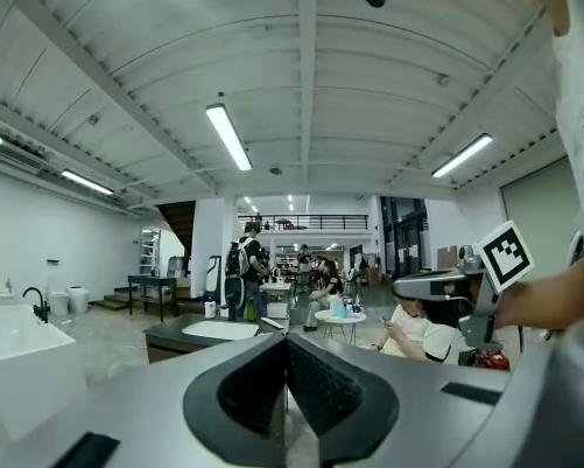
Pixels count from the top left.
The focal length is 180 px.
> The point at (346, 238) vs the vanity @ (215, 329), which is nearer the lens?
The vanity @ (215, 329)
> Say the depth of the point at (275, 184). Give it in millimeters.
Roughly 3514 millimeters
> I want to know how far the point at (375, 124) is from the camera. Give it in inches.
Roughly 77.5 inches
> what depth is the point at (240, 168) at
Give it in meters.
Roughly 2.484 meters
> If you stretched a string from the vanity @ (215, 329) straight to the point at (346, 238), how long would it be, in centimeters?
Roughly 493.9 centimeters
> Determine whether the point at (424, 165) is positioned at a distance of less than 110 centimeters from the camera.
No
